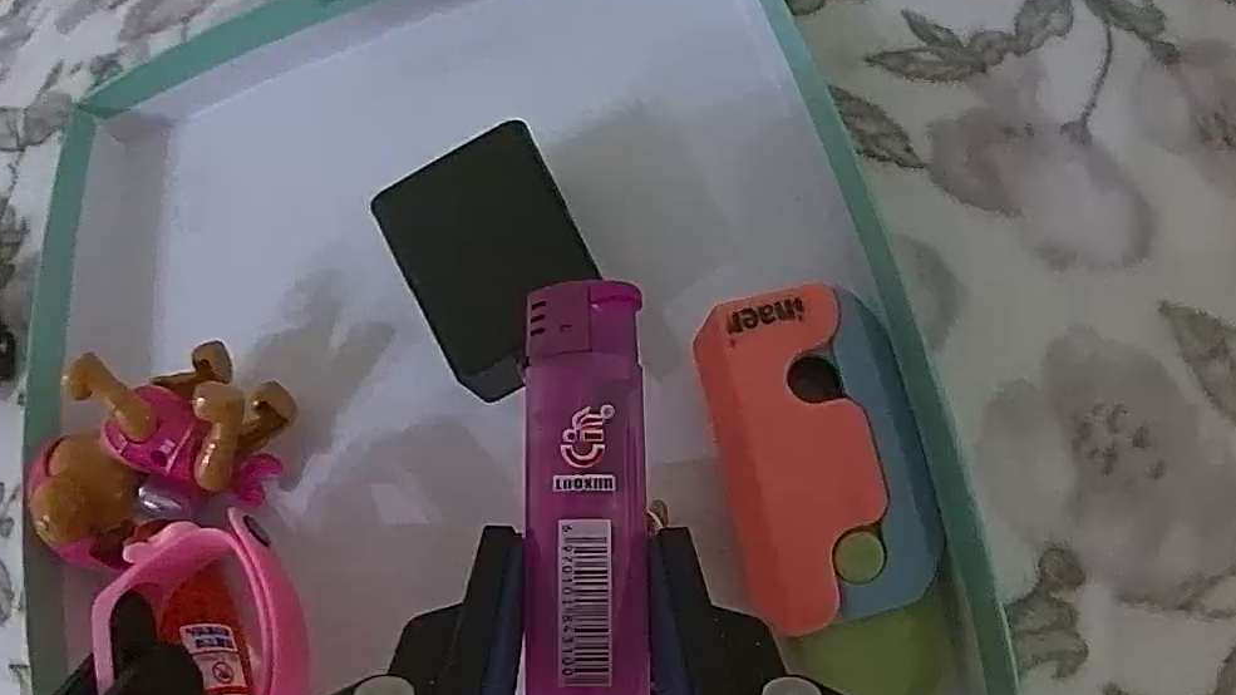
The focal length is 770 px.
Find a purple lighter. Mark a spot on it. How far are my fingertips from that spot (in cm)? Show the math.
Where the fingertips would meet: pixel (582, 560), depth: about 12.9 cm
Purple lighter: pixel (586, 394), depth: about 13.0 cm
Ahead = object depth - fingertip depth = 13.0 - 12.9 = 0.1 cm
Right of the fingertips: about 0.1 cm
Down from the fingertips: about -2.9 cm
Distance = sqrt(ahead^2 + right^2 + down^2) = sqrt(0.1^2 + 0.1^2 + (-2.9)^2) = 2.9 cm
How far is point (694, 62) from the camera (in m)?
0.209
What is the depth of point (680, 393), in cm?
17.9
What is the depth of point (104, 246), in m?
0.229
